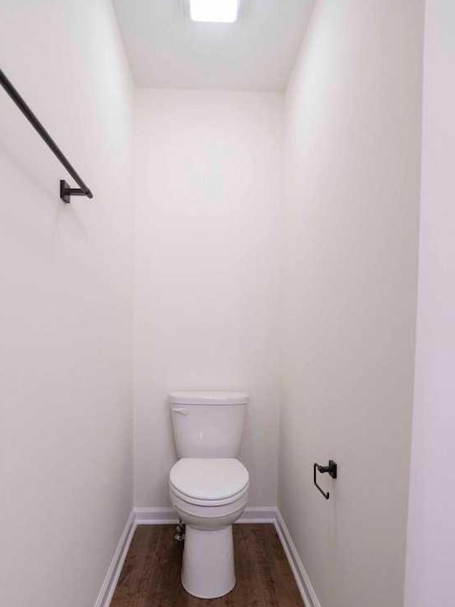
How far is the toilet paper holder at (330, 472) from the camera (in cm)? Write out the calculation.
Edges: (329, 460), (328, 499)
Real size ≈ 13.3 cm
Size in the image = √((329 − 328)² + (499 − 460)²) = 39 px
Focal length ≈ 330 px
Distance from the camera = focal length × real size / size in the image = 330 × 13.3 / 39 = 112.5 cm
